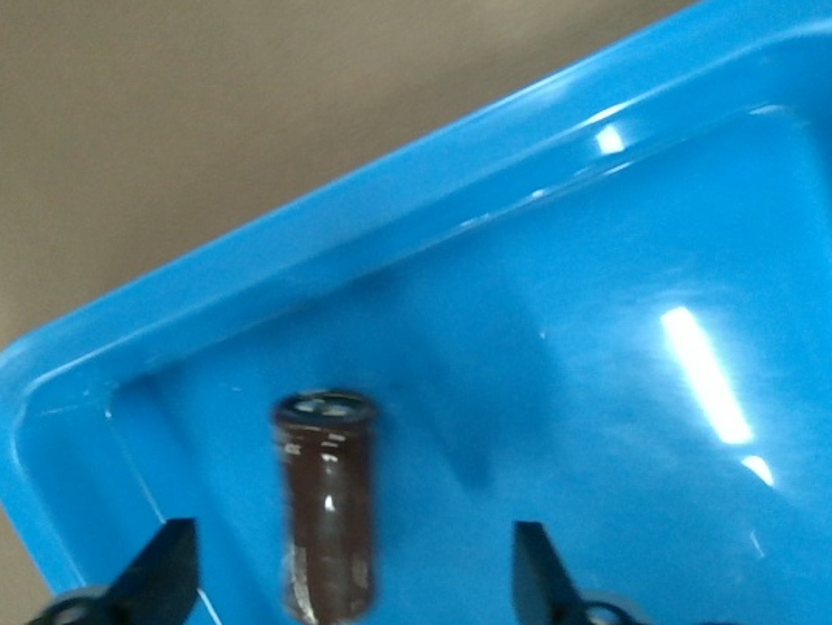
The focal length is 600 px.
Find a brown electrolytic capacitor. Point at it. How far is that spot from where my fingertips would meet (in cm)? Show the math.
Where the fingertips would meet: at (354, 561), depth: about 16.4 cm
Brown electrolytic capacitor: at (323, 427), depth: about 15.5 cm
Ahead = object depth - fingertip depth = 15.5 - 16.4 = -0.9 cm
Right of the fingertips: about -0.8 cm
Down from the fingertips: about -3.8 cm
Straight-line distance = sqrt(ahead^2 + right^2 + down^2) = sqrt((-0.9)^2 + (-0.8)^2 + (-3.8)^2) = 4.0 cm
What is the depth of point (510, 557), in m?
0.181
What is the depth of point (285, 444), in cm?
15.7
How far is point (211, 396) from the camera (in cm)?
18.5
